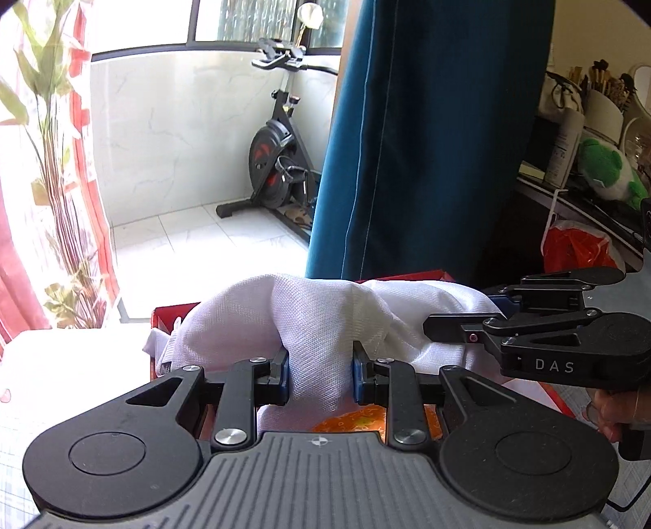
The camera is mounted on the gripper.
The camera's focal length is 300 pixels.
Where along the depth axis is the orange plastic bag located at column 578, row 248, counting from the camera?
roughly 30.4 cm
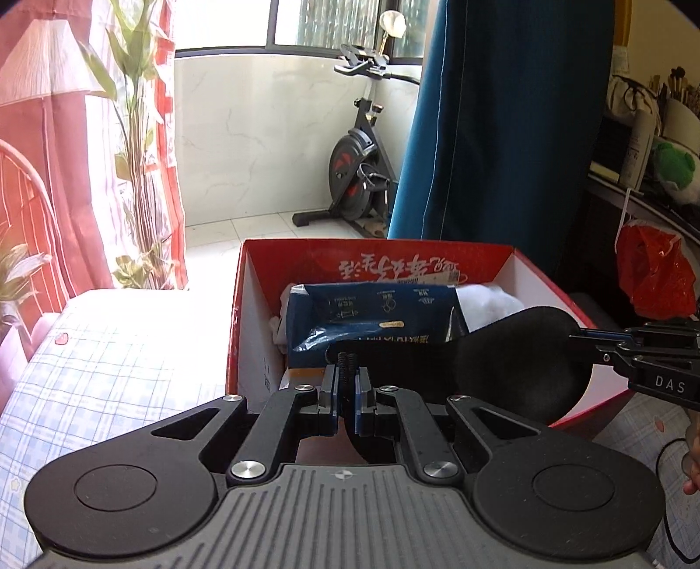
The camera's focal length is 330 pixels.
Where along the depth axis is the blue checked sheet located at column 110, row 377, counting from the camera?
roughly 28.6 cm
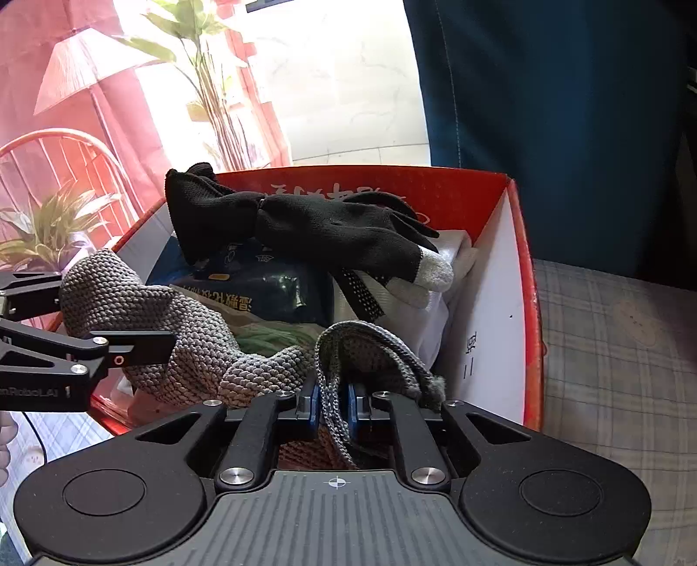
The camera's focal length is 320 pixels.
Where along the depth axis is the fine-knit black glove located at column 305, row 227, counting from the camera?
roughly 17.6 cm
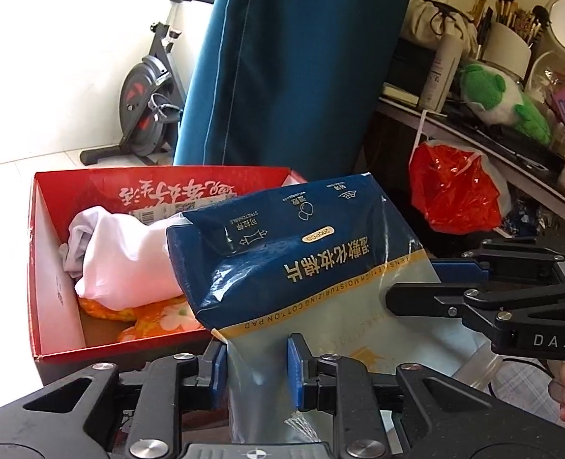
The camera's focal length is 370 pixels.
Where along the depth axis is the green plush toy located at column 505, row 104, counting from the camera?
roughly 54.2 cm
